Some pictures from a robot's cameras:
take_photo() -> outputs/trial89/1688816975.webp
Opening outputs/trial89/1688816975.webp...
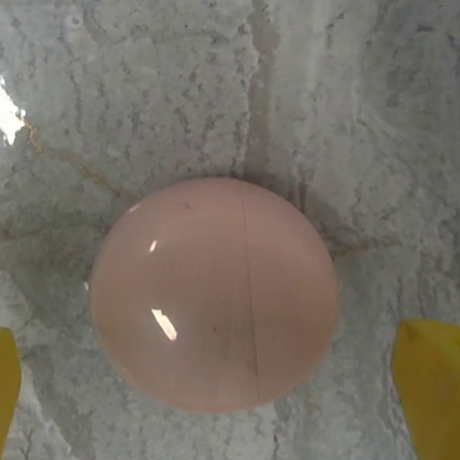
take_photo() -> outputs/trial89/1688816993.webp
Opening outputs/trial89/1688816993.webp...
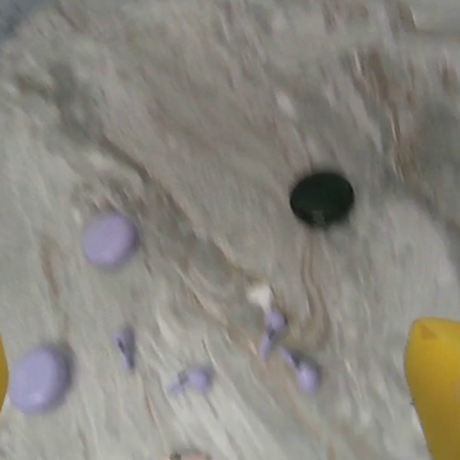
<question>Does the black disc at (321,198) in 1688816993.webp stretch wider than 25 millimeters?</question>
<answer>Yes</answer>
